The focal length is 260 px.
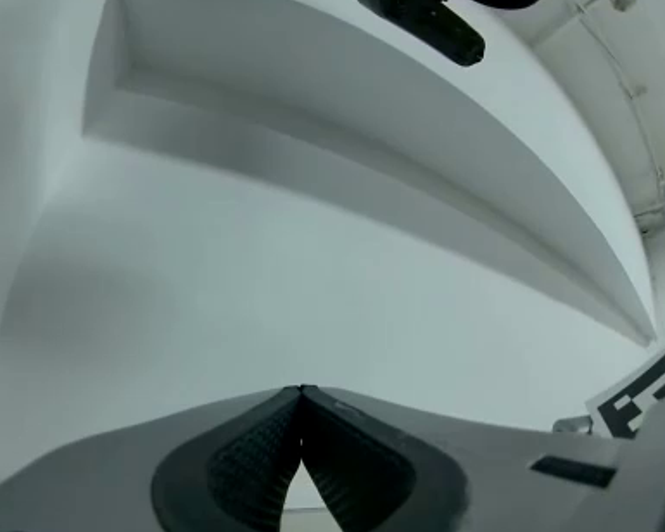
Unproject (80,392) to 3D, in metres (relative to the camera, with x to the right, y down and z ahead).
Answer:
(-0.245, 0.130, 0.172)

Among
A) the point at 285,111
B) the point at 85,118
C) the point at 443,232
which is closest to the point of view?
the point at 85,118

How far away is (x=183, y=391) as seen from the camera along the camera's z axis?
0.224 metres

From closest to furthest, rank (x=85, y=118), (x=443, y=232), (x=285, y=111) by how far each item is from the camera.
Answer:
(x=85, y=118) → (x=285, y=111) → (x=443, y=232)

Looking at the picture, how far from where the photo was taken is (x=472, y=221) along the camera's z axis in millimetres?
501

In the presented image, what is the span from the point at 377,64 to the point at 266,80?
0.151m

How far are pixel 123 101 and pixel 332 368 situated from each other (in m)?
0.446

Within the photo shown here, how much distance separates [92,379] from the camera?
18.2 centimetres

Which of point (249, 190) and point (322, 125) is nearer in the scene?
point (249, 190)

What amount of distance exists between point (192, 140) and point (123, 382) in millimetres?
294

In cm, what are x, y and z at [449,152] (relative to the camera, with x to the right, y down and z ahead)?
(20.4, -19.0, 41.5)

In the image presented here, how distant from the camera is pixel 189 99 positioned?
0.947ft

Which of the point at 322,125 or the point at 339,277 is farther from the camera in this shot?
the point at 322,125

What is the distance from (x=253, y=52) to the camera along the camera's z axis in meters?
0.268

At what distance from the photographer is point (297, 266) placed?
0.312 m

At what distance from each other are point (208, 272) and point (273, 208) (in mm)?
113

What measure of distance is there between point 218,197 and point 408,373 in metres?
0.345

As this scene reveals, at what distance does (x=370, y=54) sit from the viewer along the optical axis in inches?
10.51

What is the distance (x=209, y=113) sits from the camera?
29.9 centimetres

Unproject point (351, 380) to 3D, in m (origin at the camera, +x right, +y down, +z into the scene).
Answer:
(0.026, 0.143, 0.312)

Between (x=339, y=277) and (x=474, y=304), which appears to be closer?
(x=339, y=277)

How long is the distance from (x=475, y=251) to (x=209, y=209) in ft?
1.544

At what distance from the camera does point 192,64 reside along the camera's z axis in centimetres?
27.6
